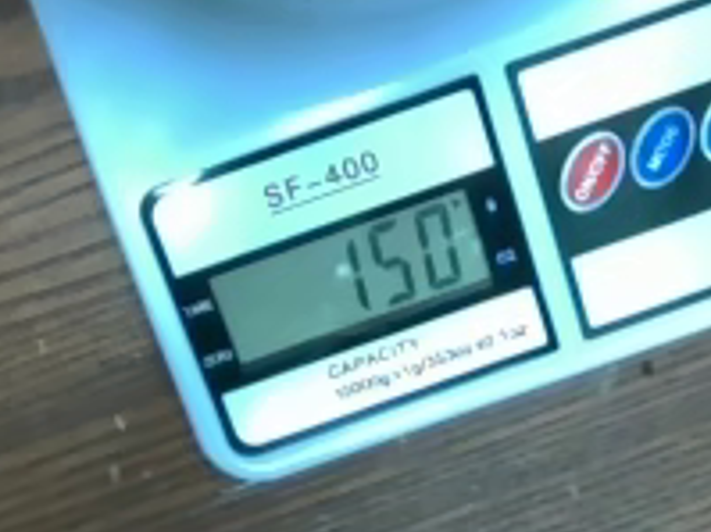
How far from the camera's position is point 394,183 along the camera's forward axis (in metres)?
0.226

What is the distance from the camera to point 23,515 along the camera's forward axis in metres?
0.245

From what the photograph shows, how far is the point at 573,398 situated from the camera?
249 millimetres

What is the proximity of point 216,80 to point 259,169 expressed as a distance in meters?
0.018

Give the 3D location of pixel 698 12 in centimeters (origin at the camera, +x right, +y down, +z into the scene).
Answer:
(6.5, -4.7, 22.6)

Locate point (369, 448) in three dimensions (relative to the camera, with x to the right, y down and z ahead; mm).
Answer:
(3, 39, 247)

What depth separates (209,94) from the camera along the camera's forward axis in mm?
222

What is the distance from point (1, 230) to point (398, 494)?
10.0cm

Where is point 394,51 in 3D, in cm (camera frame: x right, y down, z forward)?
(0.7, -3.9, 22.3)

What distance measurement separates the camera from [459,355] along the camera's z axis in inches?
9.11

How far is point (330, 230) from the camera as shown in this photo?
22.7cm

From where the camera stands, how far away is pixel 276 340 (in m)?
0.229

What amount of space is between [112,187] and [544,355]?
90mm

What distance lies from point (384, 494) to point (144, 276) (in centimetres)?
7.0

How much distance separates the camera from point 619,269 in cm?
23.2

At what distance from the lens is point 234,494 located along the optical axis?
0.809 ft

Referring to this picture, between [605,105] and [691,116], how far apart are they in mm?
17

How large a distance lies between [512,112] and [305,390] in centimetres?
6.7
